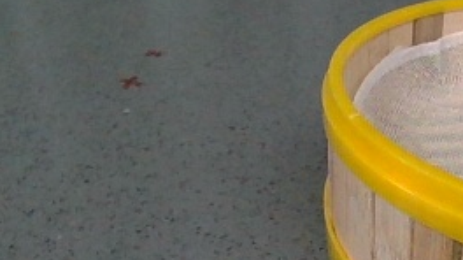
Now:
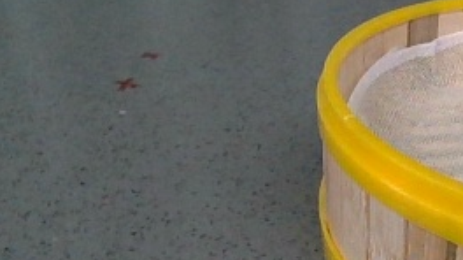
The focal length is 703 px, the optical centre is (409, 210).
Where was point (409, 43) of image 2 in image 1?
[414, 41]
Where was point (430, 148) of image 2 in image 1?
[435, 147]
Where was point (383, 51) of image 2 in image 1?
[388, 50]
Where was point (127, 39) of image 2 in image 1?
[131, 37]
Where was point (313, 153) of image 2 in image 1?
[317, 152]
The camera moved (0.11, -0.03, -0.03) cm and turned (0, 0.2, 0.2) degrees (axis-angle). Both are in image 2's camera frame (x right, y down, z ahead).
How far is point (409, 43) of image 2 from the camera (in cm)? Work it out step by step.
Same point in image 1: (414, 41)
Lens distortion: small
Corrected for the turn = (414, 41) rotated by (0, -0.2, -0.2) degrees = (411, 41)
Parallax in x = 411 - 409 = 2 px, too small to triangulate
Depth by eye ~ 31.8 cm
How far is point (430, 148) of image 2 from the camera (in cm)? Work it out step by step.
Same point in image 1: (435, 147)
Lens distortion: small
Corrected for the turn = (435, 147) rotated by (0, -0.2, -0.2) degrees = (432, 147)
Parallax in x = 432 - 430 = 2 px, too small to triangulate
Depth by eye ~ 28.2 cm
